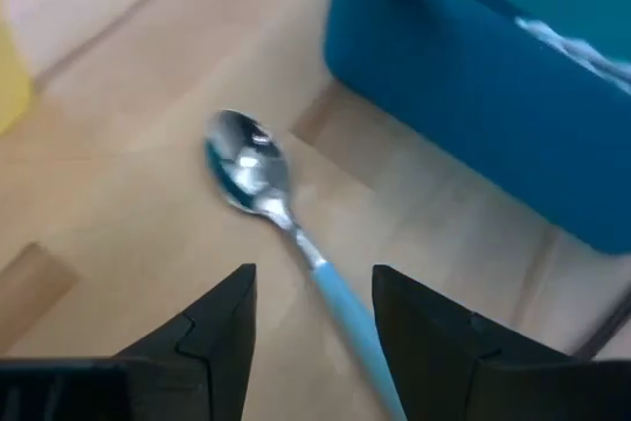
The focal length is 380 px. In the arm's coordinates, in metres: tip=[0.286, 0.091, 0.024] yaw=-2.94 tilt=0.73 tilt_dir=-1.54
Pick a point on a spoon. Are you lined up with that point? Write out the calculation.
Spoon: pixel (245, 157)
Where the gripper would land if lowered straight down: (296, 297)
Offset right in the image ≈ -0.020 m
Offset up in the image ≈ 0.051 m
Image right, in the arm's axes = (cos(yaw), sin(yaw)) = (cos(-2.94), sin(-2.94)) = (-0.980, -0.200)
Image up, in the arm's axes = (-sin(yaw), cos(yaw)) = (0.200, -0.980)
Move = offset right * image right + offset up * image up = -0.020 * (-0.980, -0.200) + 0.051 * (0.200, -0.980) = (0.030, -0.046) m
Goal = tip + move = (0.286, 0.091) + (0.030, -0.046) = (0.316, 0.045) m
Length of the move = sqrt(0.030^2 + (-0.046)^2) = 0.055 m
Lined up (within 0.02 m)? 0.055 >= 0.02, so no
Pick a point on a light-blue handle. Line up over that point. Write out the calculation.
Light-blue handle: pixel (352, 315)
Where the gripper would land if lowered straight down: (296, 297)
Offset right in the image ≈ 0.019 m
Offset up in the image ≈ -0.007 m
Image right, in the arm's axes = (cos(yaw), sin(yaw)) = (cos(-2.94), sin(-2.94)) = (-0.980, -0.200)
Image up, in the arm's axes = (-sin(yaw), cos(yaw)) = (0.200, -0.980)
Move = offset right * image right + offset up * image up = 0.019 * (-0.980, -0.200) + (-0.007) * (0.200, -0.980) = (-0.020, 0.003) m
Goal = tip + move = (0.286, 0.091) + (-0.020, 0.003) = (0.266, 0.094) m
Length of the move = sqrt((-0.020)^2 + 0.003^2) = 0.02022 m
Lined up already (within 0.02 m)? 0.02022 >= 0.02, so no
